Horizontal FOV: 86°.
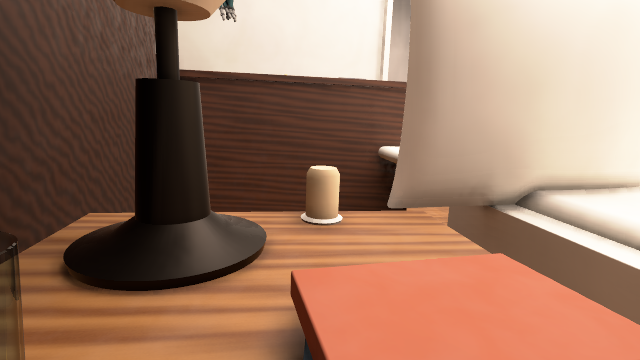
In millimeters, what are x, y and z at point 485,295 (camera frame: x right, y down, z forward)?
(117, 81, 243)

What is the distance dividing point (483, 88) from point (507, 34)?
10.4cm

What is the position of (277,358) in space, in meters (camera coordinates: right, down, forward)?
(-0.031, 0.132, 0.254)

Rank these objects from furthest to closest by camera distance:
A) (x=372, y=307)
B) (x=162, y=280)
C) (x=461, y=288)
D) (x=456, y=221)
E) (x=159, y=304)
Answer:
(x=456, y=221), (x=162, y=280), (x=159, y=304), (x=461, y=288), (x=372, y=307)

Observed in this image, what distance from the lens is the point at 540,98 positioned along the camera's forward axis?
2.199ft

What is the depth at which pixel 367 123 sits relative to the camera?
1.71 meters

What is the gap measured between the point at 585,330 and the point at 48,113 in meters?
0.78

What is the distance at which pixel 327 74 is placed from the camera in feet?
8.66

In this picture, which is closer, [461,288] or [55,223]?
[461,288]

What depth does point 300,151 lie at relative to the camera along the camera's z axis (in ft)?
5.53

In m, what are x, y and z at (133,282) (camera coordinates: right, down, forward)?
(-0.182, 0.100, 0.335)

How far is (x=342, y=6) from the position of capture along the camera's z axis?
100.88 inches

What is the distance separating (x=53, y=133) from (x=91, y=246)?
355 mm

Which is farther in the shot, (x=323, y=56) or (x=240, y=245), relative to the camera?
(x=323, y=56)

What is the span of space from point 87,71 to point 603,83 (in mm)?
1071

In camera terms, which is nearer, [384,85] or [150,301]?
[150,301]

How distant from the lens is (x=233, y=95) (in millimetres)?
1587

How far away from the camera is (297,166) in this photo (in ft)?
5.57

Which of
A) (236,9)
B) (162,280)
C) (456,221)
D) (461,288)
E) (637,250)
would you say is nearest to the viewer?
(461,288)

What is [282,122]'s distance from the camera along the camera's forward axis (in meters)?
1.65

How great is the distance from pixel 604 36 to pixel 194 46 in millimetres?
2394

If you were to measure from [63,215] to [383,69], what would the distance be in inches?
93.72

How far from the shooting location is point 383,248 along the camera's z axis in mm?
474
